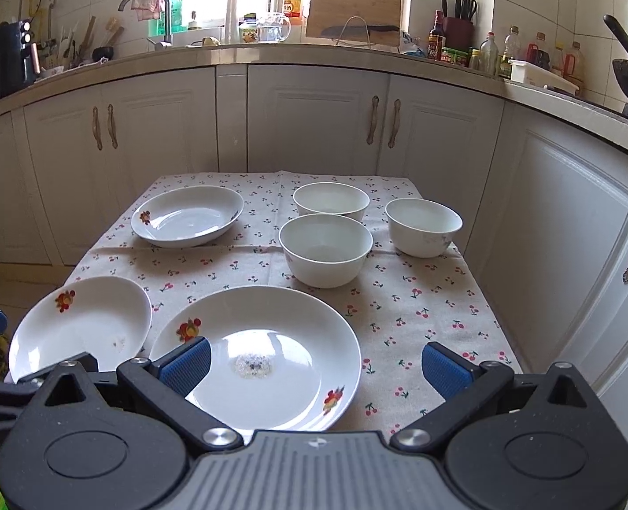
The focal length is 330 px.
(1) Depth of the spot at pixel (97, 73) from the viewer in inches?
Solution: 26.3
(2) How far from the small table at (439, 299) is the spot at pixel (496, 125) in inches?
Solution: 30.4
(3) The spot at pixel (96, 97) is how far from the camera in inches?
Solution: 29.1
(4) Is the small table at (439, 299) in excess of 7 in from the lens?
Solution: Yes.
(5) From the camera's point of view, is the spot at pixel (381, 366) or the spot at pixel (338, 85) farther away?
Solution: spot at pixel (338, 85)
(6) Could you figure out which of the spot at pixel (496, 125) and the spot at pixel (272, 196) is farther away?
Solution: spot at pixel (496, 125)
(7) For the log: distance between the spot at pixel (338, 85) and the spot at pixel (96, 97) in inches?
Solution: 28.2
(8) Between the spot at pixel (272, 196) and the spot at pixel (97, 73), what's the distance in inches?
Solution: 26.9
